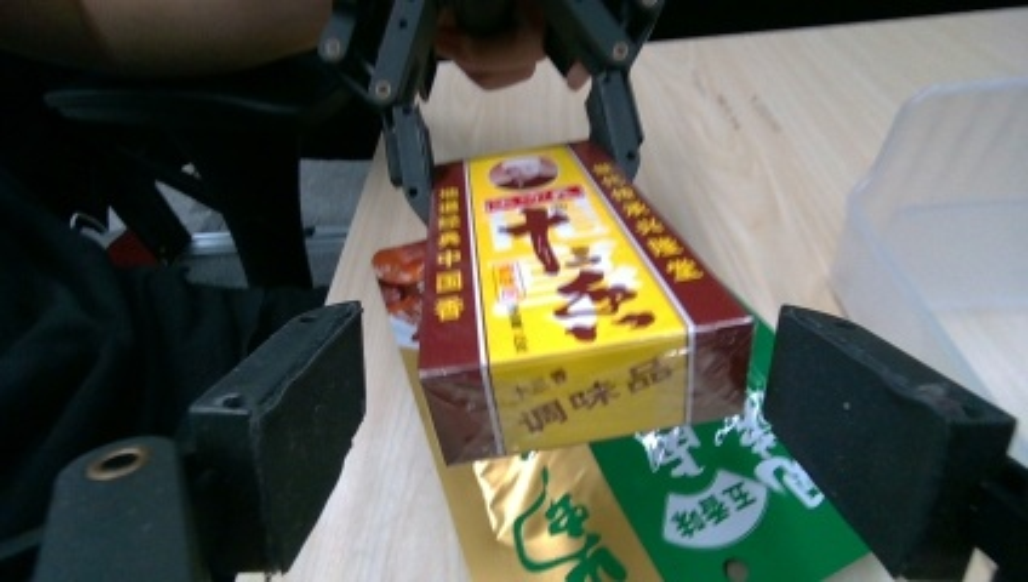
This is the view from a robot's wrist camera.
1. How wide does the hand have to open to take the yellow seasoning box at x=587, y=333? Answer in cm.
approx. 6.2 centimeters
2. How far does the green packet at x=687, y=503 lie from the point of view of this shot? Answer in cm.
approx. 18.8 centimeters
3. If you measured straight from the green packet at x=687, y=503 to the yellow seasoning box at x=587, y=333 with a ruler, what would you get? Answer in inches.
approx. 4.7 inches
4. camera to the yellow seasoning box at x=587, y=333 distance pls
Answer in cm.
approx. 10.3 centimeters
